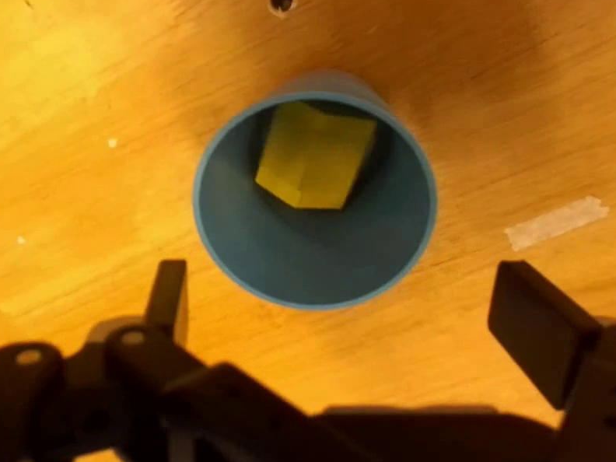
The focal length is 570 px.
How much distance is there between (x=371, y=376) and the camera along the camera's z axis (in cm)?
32.7

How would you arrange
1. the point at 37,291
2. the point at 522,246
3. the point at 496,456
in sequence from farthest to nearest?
the point at 37,291
the point at 522,246
the point at 496,456

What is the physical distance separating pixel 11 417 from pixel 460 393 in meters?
0.278

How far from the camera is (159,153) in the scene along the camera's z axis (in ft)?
0.930

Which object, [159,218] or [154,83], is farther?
[159,218]

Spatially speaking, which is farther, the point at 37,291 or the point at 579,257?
the point at 37,291

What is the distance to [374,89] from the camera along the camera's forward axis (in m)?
0.259

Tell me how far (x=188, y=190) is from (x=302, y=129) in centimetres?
9.1

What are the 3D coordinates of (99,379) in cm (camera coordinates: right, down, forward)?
(-4.0, 2.9, 10.6)

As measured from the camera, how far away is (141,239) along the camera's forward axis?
307 mm

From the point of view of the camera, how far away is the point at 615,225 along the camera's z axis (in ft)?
0.908

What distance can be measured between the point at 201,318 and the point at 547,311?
0.719ft

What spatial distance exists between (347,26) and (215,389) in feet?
0.649

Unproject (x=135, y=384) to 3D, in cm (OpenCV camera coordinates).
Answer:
(-3.1, 2.8, 10.0)

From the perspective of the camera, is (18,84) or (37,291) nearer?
(18,84)

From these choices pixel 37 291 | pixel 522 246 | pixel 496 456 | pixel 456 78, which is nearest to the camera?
pixel 496 456

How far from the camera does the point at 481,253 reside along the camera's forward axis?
0.289m

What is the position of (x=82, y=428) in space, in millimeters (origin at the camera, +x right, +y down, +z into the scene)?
(-44, 39, 107)

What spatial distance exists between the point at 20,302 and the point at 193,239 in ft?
0.421

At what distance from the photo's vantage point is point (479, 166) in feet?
0.891

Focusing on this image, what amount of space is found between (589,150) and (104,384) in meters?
0.234

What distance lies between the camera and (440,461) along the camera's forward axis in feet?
0.286

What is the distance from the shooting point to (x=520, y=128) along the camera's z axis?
26.2cm
